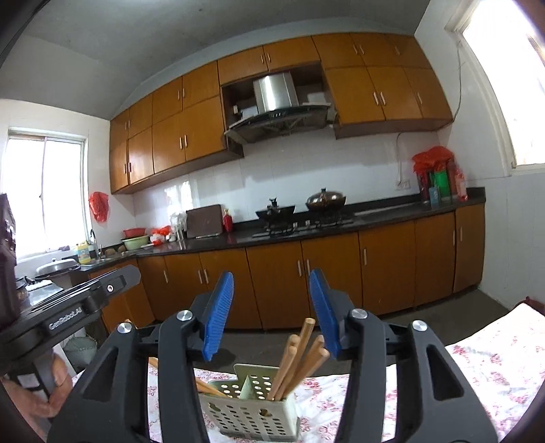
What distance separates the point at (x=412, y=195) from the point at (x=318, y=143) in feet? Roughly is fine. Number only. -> 3
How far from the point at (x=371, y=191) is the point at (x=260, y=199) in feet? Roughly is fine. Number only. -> 3
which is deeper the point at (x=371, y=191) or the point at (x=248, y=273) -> point at (x=371, y=191)
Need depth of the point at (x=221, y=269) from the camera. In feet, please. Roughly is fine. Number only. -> 5
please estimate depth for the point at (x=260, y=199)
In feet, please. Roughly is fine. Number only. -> 6
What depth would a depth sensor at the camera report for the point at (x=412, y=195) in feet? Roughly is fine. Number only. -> 5
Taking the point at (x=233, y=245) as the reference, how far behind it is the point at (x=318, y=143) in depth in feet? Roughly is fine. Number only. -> 1
